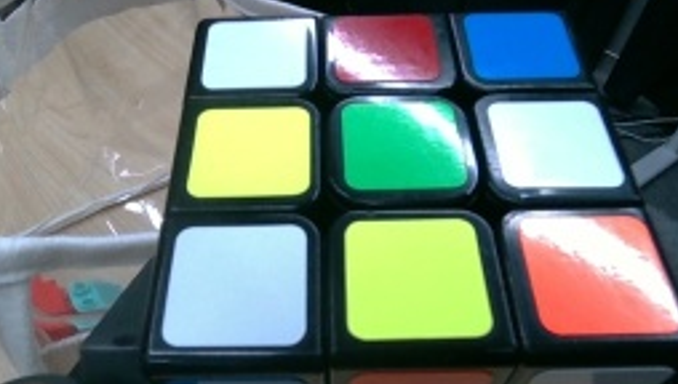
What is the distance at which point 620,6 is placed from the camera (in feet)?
6.671

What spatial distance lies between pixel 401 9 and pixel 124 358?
1.720m

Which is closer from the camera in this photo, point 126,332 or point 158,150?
point 126,332

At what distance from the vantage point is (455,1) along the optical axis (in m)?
1.620

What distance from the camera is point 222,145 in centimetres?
7.9

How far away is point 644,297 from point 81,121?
0.500 m

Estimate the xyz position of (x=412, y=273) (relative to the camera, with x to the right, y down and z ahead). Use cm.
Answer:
(0.9, 1.0, 6.8)

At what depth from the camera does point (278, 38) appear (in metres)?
0.091

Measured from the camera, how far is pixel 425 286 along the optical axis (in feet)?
0.219

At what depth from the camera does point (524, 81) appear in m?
0.085

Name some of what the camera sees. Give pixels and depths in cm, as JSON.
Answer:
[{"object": "cube", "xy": [404, 185], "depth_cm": 7.5}]

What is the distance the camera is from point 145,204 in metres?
0.431

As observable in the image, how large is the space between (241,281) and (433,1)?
5.524 feet

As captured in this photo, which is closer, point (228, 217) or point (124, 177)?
point (228, 217)

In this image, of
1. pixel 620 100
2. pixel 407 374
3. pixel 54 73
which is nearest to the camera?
pixel 407 374

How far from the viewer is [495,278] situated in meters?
0.067

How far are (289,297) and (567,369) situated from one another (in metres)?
0.032

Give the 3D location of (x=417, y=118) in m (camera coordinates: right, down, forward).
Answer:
(0.011, -0.010, 0.082)
